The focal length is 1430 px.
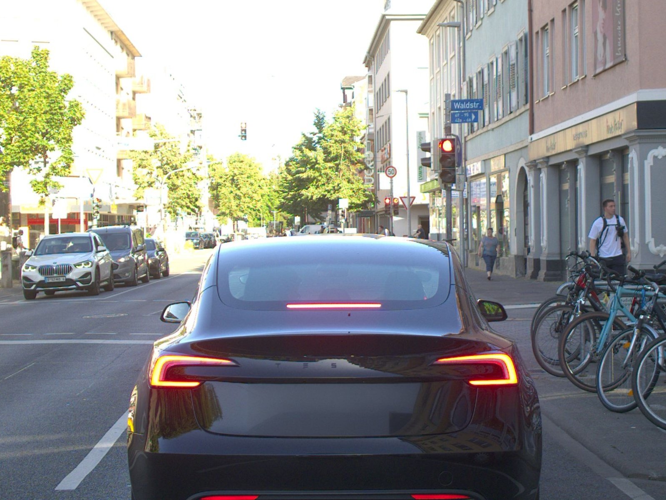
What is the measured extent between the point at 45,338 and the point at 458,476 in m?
14.7

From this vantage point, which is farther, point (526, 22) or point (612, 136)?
point (526, 22)

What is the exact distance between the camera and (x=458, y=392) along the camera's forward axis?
5.62 meters

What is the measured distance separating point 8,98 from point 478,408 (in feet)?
130

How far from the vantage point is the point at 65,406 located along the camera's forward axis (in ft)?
39.9

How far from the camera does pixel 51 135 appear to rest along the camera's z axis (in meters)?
44.0

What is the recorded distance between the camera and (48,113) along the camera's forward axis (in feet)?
146

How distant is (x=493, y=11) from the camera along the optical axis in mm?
50933

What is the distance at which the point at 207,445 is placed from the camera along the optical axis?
569cm

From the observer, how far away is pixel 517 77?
44.9 meters

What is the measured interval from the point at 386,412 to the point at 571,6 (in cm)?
3105

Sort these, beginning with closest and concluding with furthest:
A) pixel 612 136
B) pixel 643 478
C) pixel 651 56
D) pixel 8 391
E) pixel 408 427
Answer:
pixel 408 427, pixel 643 478, pixel 8 391, pixel 651 56, pixel 612 136

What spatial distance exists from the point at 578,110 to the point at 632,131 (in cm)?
619

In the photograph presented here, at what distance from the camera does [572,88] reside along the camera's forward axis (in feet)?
117

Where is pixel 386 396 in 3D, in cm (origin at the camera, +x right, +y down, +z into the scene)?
(21, 58, 568)

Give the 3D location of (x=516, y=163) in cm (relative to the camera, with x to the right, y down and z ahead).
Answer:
(580, -271, 4504)

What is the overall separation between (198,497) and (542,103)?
35.1 m

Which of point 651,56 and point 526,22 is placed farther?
point 526,22

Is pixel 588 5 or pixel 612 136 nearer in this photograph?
pixel 612 136

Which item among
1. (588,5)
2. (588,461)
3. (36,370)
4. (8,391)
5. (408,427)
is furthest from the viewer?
(588,5)

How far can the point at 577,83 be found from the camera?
35.0 meters

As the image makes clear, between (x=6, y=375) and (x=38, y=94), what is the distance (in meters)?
30.7

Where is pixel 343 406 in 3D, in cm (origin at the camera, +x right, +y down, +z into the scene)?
(4, 62, 576)
